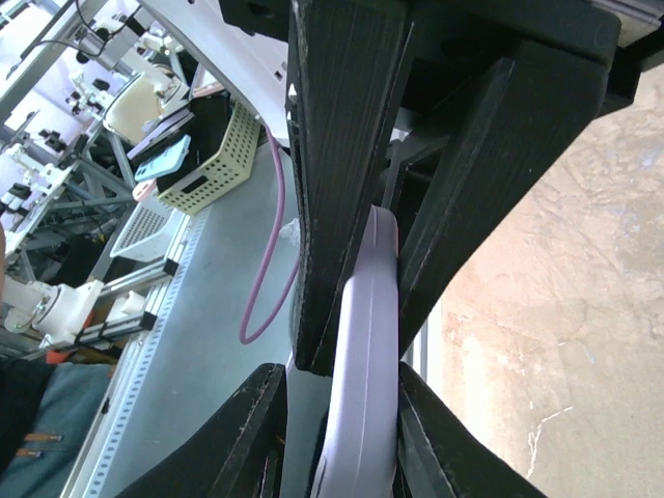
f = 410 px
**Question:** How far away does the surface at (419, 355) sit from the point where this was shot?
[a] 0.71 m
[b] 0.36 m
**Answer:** b

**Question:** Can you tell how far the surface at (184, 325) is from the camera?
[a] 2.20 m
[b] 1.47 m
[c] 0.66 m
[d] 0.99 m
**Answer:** c

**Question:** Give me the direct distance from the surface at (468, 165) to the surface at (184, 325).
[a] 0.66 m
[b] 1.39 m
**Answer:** a

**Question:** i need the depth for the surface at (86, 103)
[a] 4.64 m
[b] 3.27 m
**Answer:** b

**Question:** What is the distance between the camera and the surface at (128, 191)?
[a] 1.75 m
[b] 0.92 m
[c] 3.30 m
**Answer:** c

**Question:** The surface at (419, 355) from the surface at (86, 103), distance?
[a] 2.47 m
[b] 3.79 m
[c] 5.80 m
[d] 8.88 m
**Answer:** b

